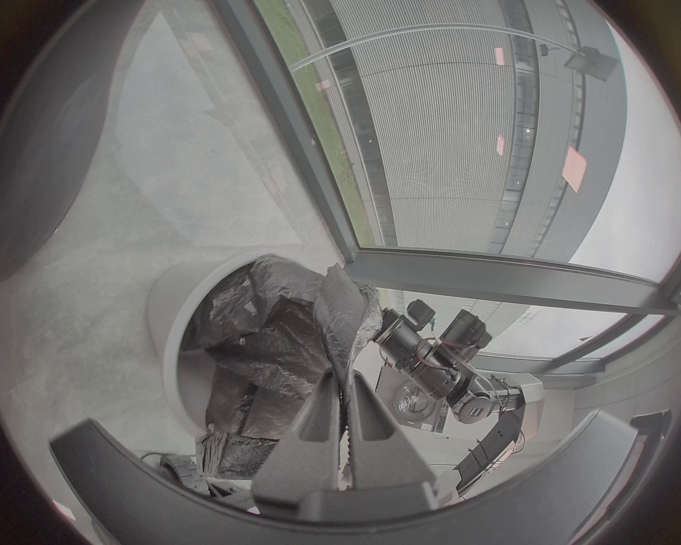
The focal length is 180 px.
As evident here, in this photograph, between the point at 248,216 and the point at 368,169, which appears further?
the point at 368,169

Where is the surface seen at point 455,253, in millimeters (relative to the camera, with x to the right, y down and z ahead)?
(454, -81, 658)

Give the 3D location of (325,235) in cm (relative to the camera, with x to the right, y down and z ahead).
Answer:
(-5.8, -14.0, 65.4)

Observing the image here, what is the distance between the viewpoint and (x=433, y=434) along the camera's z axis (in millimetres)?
1300

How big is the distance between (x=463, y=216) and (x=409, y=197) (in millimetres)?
196

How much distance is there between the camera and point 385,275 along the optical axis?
2.325ft

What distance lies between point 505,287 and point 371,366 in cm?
136.5

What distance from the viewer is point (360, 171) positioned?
1.748ft

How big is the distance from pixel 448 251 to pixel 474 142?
16.27 inches

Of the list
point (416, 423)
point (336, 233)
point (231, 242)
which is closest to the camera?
point (231, 242)

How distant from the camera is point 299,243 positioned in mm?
544

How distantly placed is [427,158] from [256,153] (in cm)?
44.0

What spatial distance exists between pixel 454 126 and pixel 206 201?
582mm

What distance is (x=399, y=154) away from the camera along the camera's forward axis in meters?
0.447

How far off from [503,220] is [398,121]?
468mm

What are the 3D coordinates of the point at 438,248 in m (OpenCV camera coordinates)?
(0.394, -0.106, 0.694)

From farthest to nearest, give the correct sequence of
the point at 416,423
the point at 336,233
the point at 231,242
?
the point at 416,423, the point at 336,233, the point at 231,242

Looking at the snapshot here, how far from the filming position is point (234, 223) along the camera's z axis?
0.350m

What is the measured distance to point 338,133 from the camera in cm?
44.6

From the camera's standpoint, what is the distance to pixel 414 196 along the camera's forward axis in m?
0.548

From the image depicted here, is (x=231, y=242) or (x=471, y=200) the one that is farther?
(x=471, y=200)

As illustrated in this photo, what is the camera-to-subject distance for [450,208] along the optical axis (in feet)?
1.750
